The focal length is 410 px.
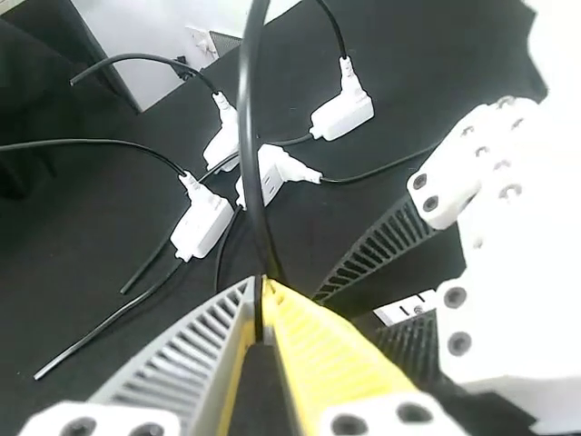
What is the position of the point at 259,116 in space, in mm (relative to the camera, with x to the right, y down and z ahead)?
(-21, -94, 404)

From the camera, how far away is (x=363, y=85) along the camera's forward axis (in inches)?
15.23

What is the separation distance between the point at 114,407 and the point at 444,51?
0.403 m

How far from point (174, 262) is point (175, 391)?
251mm

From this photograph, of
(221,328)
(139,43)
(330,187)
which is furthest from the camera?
(139,43)

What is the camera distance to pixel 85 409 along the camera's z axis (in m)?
0.071

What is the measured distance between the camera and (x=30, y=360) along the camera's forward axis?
0.998 feet

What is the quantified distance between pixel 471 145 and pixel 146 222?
11.87 inches

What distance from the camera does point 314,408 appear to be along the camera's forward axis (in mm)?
76

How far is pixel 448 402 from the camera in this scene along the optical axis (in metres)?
0.093

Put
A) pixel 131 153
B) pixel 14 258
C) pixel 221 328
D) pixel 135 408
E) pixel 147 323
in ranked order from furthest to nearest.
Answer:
pixel 131 153 > pixel 14 258 > pixel 147 323 > pixel 221 328 > pixel 135 408

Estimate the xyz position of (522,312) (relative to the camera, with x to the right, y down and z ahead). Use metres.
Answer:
(0.046, 0.019, 0.080)

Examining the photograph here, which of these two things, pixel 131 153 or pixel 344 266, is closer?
pixel 344 266

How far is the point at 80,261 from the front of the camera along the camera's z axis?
354 mm

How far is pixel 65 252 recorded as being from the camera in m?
0.366

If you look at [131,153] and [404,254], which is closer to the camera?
[404,254]

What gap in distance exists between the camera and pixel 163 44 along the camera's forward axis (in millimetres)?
1206

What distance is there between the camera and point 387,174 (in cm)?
31.4

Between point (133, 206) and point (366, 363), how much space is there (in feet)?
1.082

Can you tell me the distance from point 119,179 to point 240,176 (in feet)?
0.436

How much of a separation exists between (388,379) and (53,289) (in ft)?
1.103

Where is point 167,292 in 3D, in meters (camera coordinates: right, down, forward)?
(-0.084, 0.059, 0.306)

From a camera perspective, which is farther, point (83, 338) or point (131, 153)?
point (131, 153)
